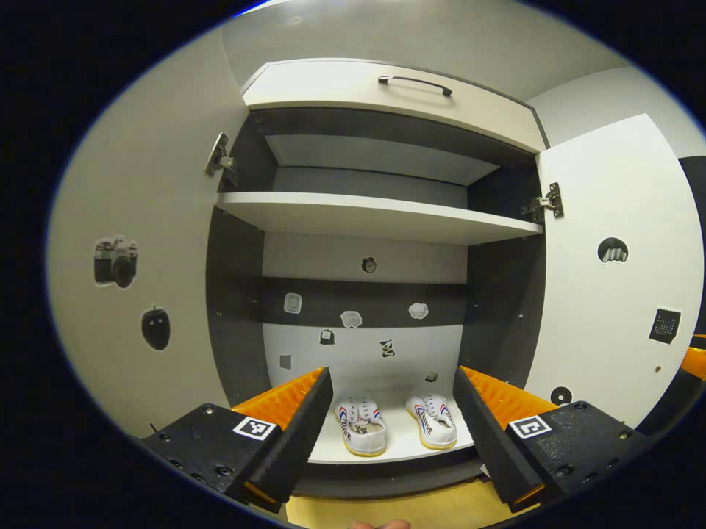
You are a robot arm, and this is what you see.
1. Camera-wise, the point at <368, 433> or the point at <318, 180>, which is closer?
The point at <368, 433>.
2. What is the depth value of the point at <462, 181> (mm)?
521 mm.
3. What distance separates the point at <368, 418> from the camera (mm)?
361 mm.
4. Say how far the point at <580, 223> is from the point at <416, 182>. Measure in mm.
411 mm.
